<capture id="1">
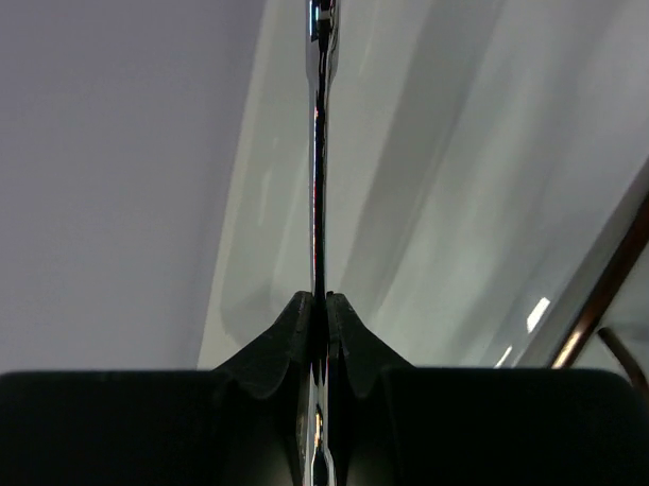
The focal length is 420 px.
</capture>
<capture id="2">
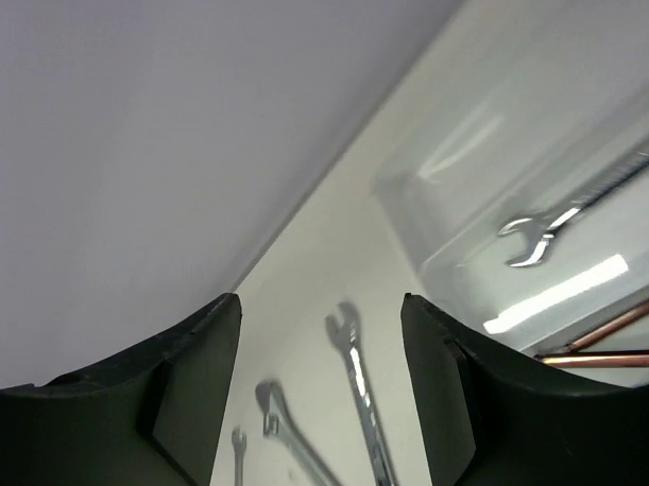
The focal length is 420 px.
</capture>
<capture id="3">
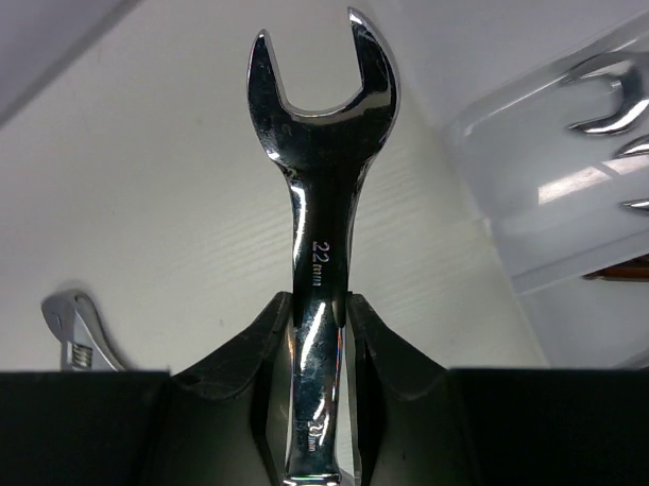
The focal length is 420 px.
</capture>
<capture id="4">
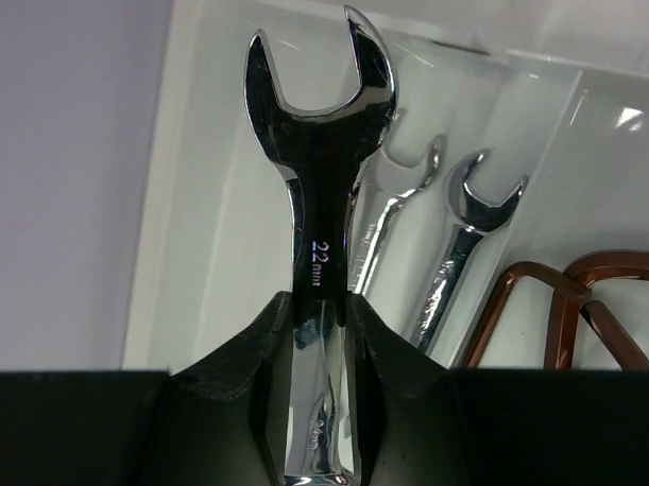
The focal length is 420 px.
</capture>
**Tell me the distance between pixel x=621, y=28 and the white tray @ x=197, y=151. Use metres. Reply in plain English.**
The Euclidean distance from pixel x=621, y=28 to the white tray @ x=197, y=151 measures 0.221 m.

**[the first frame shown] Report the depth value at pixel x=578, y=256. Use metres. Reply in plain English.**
Measured from the camera, pixel x=578, y=256 is 0.149 m away.

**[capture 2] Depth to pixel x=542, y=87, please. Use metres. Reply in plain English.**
Relative to the camera, pixel x=542, y=87 sits at a depth of 0.286 m.

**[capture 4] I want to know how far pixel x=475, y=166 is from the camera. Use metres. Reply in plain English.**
Pixel x=475, y=166 lies at roughly 0.176 m from the camera.

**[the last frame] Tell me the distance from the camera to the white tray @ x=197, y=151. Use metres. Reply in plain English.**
The camera sees the white tray @ x=197, y=151 at a depth of 0.266 m.

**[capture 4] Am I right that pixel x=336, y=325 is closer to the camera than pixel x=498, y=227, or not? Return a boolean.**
True

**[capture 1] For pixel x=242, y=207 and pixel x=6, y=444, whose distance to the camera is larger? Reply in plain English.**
Checking pixel x=242, y=207 against pixel x=6, y=444, the farther from the camera turns out to be pixel x=242, y=207.

